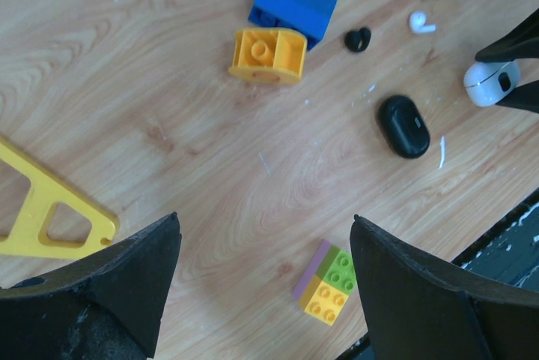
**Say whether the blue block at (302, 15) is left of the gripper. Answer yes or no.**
no

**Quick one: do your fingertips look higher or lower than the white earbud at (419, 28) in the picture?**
lower

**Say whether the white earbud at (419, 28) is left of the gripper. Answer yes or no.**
no

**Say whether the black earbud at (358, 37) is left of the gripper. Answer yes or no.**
no

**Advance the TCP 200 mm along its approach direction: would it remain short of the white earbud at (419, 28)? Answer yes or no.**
yes

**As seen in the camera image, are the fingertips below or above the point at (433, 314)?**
above

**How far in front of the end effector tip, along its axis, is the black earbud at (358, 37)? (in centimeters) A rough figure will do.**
about 22 cm

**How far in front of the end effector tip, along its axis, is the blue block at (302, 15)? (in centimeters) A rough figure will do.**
about 20 cm

